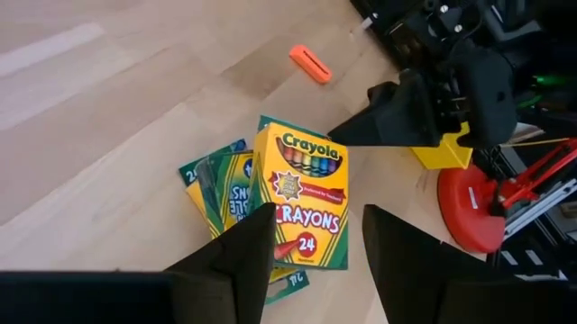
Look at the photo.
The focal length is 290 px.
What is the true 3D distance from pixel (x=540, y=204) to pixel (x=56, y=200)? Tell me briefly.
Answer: Straight-line distance, pixel (x=540, y=204) to pixel (x=56, y=200): 662 millimeters.
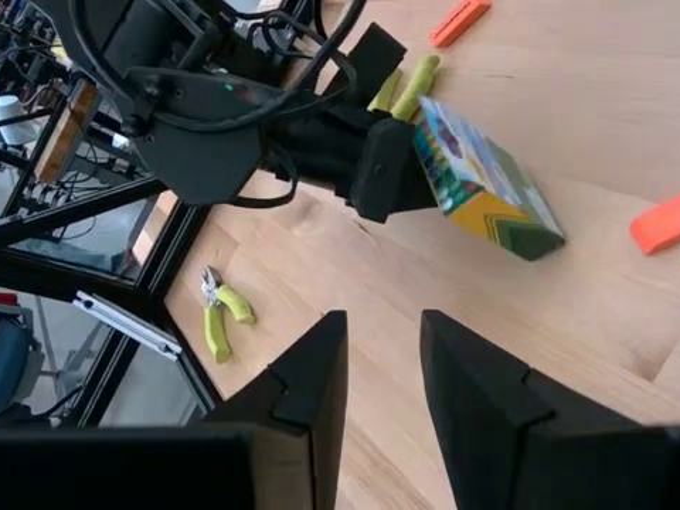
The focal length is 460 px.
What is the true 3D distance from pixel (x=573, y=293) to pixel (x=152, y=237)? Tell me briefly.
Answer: Straight-line distance, pixel (x=573, y=293) to pixel (x=152, y=237): 653 millimeters.
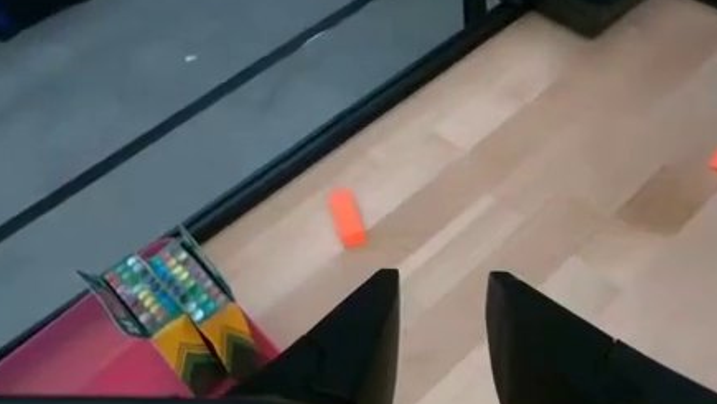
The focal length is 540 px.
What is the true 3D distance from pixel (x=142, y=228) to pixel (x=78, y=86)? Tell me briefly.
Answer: Straight-line distance, pixel (x=142, y=228) to pixel (x=78, y=86): 828 millimeters.
